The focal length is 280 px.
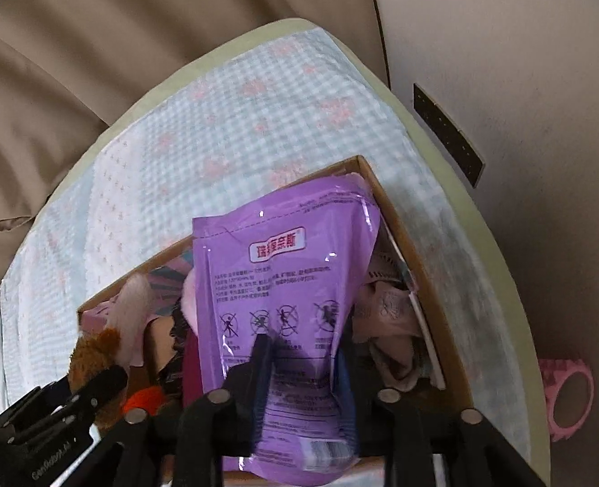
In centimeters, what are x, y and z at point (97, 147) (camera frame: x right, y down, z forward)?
(-50.6, -25.7, 53.7)

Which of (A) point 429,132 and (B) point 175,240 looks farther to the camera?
(A) point 429,132

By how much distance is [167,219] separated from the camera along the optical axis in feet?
1.12

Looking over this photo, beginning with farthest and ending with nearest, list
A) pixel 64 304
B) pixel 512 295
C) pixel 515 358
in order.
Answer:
pixel 64 304
pixel 512 295
pixel 515 358

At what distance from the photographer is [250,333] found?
0.426ft

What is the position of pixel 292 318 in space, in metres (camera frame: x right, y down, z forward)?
(-0.003, 0.033, 0.118)

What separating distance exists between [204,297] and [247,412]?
9.1 cm

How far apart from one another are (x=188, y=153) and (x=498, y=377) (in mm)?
451

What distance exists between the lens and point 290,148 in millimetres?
307

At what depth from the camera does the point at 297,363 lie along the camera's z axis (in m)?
0.11

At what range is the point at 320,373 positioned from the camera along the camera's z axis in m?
0.11

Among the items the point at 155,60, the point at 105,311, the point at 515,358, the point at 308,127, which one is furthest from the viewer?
the point at 155,60

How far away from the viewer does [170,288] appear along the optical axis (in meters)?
0.23

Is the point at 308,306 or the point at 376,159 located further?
the point at 376,159

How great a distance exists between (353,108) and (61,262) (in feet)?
2.07

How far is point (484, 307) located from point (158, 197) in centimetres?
41.2

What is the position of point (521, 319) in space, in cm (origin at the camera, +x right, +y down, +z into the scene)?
(21.1, 6.5, 19.5)

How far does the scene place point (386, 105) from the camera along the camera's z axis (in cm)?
29.3

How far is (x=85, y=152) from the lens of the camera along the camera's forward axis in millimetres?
574

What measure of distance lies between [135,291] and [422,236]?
23.5 centimetres

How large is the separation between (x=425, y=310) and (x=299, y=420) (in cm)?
8.4

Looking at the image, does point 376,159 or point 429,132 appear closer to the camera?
point 376,159

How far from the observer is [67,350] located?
1.166 feet
